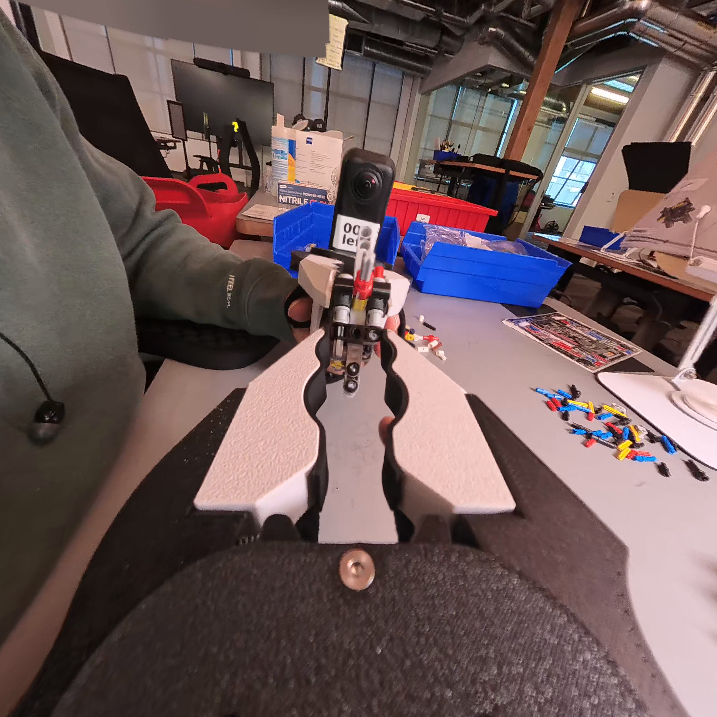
### The surface at (312, 573) or the surface at (492, 432), farther from camera?
Looks like the surface at (492, 432).

### At what distance from the camera does the surface at (520, 180) appear, in millimeters?
Around 3124 mm.

### How far does the camera sit from the surface at (526, 425), in millimeters?
Close to 317 mm.

### Give the depth of the surface at (460, 548) relative to the camera. In millimeters, please.
It's about 52 mm away.

### Please compute the straight-line distance between the surface at (460, 548) and the surface at (251, 118). In millimeters, please.
Around 6011 mm, point to point.

### How far back from the lens is the surface at (69, 393), in millimeters?
It's 183 mm away.

### Find the depth of the surface at (251, 118). In millimeters, please.
The depth is 4539 mm.

